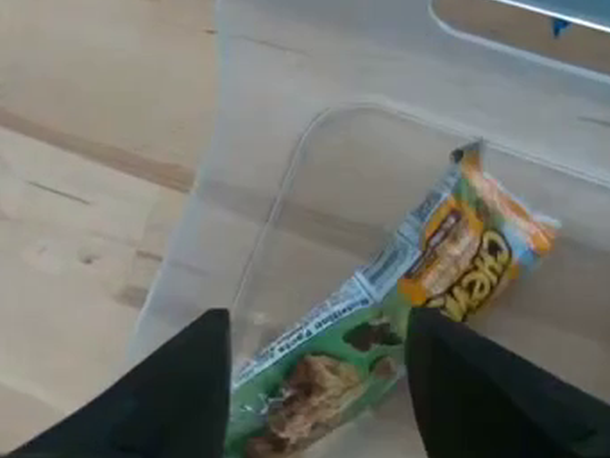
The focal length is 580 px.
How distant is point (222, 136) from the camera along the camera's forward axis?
0.201 metres

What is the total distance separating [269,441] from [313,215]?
73 mm

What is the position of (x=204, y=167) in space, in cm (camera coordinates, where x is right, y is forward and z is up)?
(-3.6, 20.1, 2.2)

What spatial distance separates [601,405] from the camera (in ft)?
0.223

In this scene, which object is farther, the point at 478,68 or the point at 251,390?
the point at 478,68

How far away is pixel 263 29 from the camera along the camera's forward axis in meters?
0.203

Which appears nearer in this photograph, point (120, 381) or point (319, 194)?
point (120, 381)

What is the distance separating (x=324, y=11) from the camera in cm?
20.0

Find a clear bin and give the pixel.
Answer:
(272,33)

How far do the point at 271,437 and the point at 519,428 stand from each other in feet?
0.334

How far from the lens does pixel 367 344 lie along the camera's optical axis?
15.8cm

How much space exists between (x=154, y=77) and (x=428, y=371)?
0.517 ft

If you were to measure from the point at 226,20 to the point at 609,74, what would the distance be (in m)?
0.126

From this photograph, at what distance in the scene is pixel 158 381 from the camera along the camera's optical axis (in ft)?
0.235

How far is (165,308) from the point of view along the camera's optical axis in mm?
201

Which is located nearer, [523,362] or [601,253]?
[523,362]

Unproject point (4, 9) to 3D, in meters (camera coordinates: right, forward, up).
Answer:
(-0.120, 0.220, 0.087)

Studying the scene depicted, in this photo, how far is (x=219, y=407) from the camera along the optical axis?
0.288 ft
